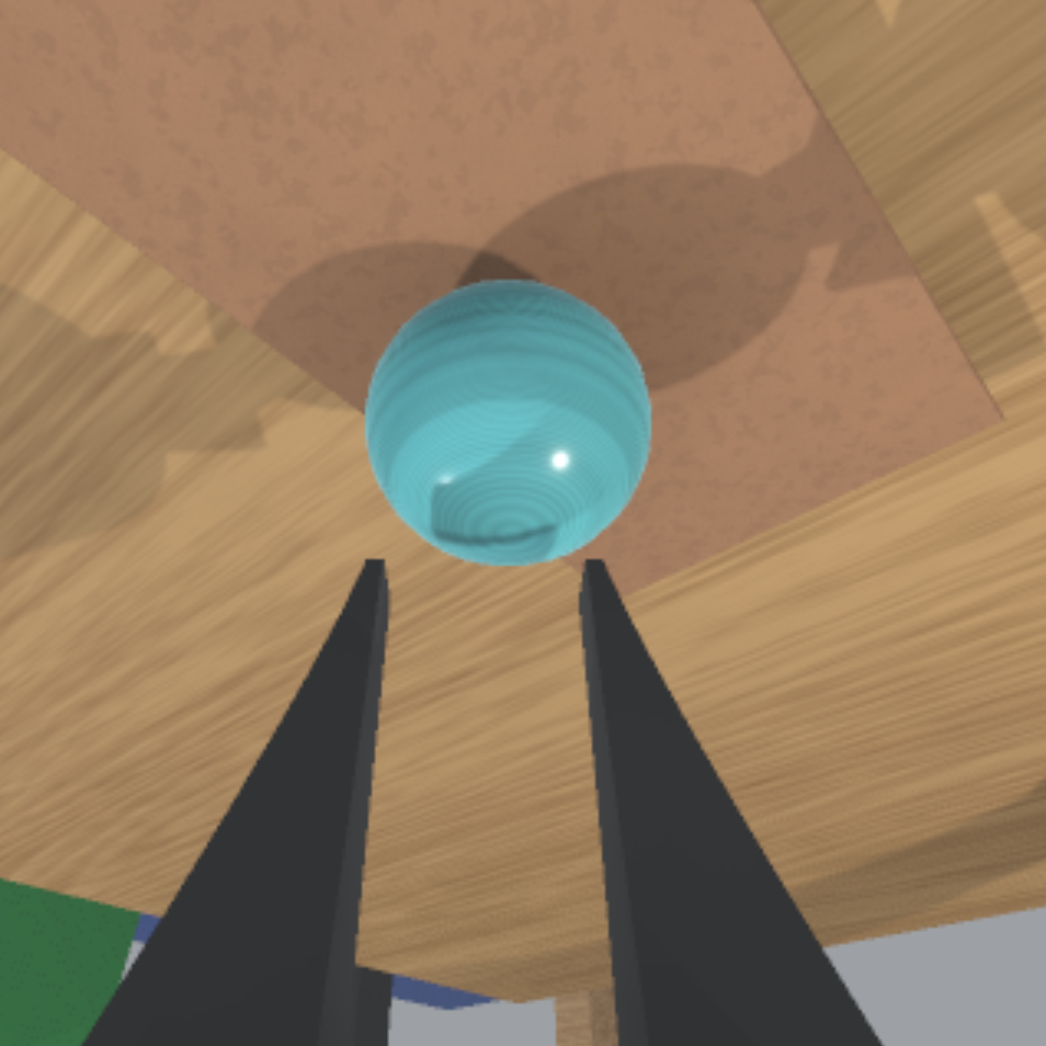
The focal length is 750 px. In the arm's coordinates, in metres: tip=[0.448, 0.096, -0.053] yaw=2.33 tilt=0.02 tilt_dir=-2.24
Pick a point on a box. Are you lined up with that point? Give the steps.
Box: pixel (402, 97)
Where the gripper would land: (484, 544)
Error right in the picture ≈ -0.016 m
Error up in the picture ≈ 0.058 m
Picture right, in the arm's axes = (cos(yaw), sin(yaw)) = (cos(2.33), sin(2.33)) = (-0.688, 0.725)
Picture up, in the arm's axes = (-sin(yaw), cos(yaw)) = (-0.725, -0.688)
Move = error right × picture right + error up × picture up = -0.016 × (-0.688, 0.725) + 0.058 × (-0.725, -0.688) = (-0.031, -0.052) m
Target = tip + move = (0.448, 0.096) + (-0.031, -0.052) = (0.417, 0.044) m
Length of the move = √((-0.031)² + (-0.052)²) = 0.061 m
Lined up (within 0.02 m)? 0.061 ≥ 0.02, so no
